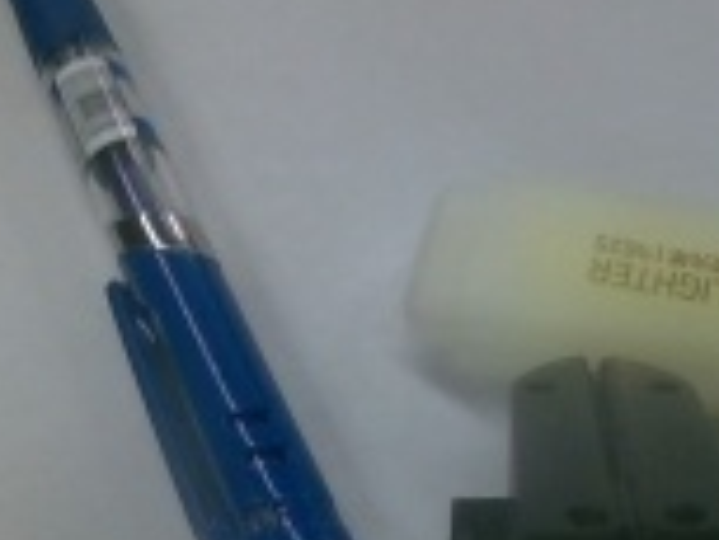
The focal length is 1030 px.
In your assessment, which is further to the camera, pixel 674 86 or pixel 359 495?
pixel 674 86

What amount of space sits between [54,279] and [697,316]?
87mm

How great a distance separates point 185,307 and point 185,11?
0.060 meters

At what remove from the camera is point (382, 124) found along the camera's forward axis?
150 millimetres

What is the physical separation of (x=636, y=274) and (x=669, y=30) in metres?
0.052

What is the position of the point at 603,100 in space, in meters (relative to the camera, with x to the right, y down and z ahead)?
(0.035, -0.024, 0.145)

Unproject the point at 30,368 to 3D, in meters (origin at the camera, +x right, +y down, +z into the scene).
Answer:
(-0.042, 0.013, 0.140)

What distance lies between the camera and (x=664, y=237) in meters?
0.116

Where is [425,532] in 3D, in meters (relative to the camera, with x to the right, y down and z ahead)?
(0.008, 0.031, 0.118)

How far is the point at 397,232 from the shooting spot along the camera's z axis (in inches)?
5.53

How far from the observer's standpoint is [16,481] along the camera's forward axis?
0.132 meters

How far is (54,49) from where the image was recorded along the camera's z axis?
6.11 inches

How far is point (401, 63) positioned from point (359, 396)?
5.4 cm

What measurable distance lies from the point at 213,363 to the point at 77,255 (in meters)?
0.035

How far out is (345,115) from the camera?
152mm

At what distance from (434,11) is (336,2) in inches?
0.61

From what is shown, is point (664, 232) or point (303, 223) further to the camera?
point (303, 223)

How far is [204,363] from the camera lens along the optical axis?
0.406 ft

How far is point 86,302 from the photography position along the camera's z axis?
0.472ft

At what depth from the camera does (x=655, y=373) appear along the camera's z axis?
0.111 m

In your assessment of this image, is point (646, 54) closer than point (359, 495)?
No
